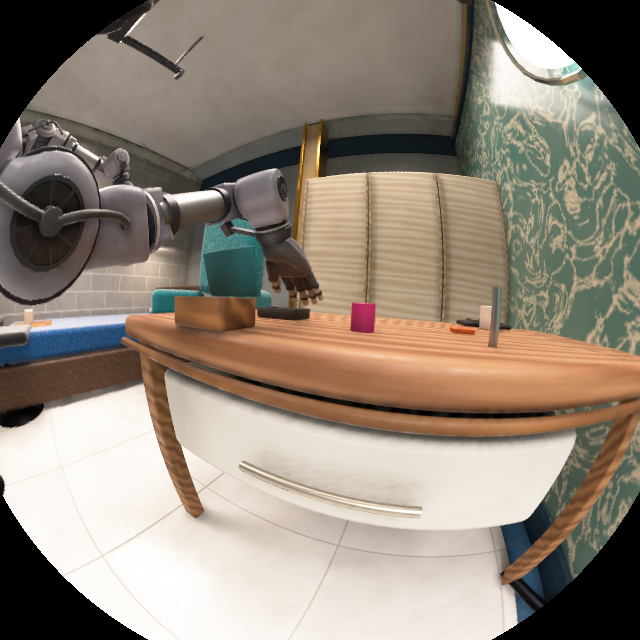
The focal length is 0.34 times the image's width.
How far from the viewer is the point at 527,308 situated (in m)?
0.79

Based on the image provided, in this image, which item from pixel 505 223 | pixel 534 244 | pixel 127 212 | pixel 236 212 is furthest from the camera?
pixel 505 223

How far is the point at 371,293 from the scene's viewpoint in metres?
1.35

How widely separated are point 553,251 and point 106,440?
97.26 inches

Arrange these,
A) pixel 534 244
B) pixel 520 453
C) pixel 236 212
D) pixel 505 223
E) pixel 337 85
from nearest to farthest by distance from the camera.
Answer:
pixel 520 453, pixel 236 212, pixel 534 244, pixel 505 223, pixel 337 85

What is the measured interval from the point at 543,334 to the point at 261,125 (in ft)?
10.68

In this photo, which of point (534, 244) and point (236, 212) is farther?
point (534, 244)

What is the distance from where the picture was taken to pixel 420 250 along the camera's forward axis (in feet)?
4.02

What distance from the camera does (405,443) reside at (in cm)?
20.2

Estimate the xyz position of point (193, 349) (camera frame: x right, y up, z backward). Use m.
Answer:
(-0.198, -0.046, -0.301)

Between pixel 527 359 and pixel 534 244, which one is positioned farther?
pixel 534 244

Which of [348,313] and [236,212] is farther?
[348,313]

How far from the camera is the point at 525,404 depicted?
14.9 centimetres

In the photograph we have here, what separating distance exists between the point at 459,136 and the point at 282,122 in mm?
2063

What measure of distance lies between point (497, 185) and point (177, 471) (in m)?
2.23

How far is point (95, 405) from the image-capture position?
3.053 ft

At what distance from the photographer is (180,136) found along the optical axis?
1.79 meters

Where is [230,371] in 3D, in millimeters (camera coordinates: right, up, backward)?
(-124, -71, -280)

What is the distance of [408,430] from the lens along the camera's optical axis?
0.19 m

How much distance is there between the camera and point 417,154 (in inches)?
71.90

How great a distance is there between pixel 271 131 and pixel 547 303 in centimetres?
324.9

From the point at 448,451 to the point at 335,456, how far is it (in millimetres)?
133

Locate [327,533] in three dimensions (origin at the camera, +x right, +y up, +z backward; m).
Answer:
(0.027, -0.771, -0.521)
